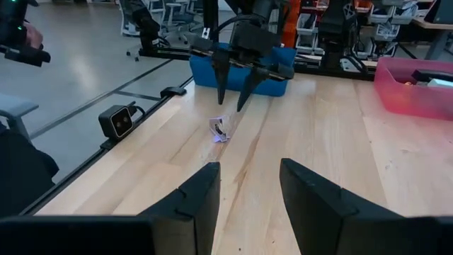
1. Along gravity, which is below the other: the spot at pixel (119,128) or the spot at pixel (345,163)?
The spot at pixel (345,163)
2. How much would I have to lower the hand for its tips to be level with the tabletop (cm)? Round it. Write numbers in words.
Seventeen centimetres
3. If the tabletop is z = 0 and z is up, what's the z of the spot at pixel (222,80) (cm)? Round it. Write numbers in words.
Ten centimetres
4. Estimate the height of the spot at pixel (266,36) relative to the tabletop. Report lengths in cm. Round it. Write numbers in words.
Seventeen centimetres
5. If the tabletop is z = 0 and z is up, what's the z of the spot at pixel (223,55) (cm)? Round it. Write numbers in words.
Fourteen centimetres
